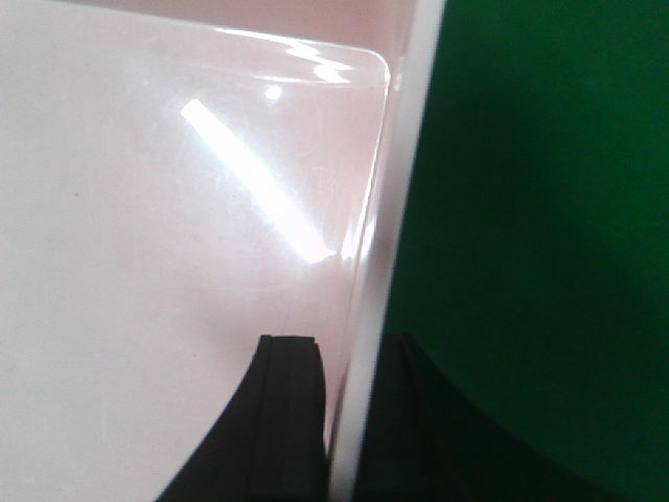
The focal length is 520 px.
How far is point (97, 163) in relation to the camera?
20.0cm

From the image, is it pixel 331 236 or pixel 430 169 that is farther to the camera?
pixel 430 169

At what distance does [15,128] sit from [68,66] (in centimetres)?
3.1

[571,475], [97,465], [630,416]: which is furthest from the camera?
[630,416]

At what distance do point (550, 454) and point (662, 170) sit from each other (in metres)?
0.143

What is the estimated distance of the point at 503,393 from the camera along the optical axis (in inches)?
9.85

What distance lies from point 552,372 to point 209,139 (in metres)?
0.190

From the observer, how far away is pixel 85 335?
205 millimetres

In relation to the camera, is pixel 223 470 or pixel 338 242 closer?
pixel 223 470

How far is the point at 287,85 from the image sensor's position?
0.197m

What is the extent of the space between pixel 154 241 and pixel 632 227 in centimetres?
21.6

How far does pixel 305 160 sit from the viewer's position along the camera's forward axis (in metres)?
0.203

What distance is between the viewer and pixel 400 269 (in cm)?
25.7

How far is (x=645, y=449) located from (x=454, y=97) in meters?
0.189

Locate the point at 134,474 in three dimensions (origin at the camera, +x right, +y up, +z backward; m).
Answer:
(-0.074, -0.089, -0.193)

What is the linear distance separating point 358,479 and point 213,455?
0.020 meters

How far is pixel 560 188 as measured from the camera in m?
0.249

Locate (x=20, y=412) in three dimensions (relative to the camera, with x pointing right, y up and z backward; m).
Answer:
(-0.117, -0.067, -0.195)

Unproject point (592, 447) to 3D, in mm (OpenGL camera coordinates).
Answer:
(121, -100, -244)

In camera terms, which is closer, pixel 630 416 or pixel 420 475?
pixel 420 475

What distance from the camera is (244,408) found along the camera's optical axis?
0.083 metres

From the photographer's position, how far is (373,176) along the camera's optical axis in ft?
0.638

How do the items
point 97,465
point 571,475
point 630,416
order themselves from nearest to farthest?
point 571,475
point 97,465
point 630,416
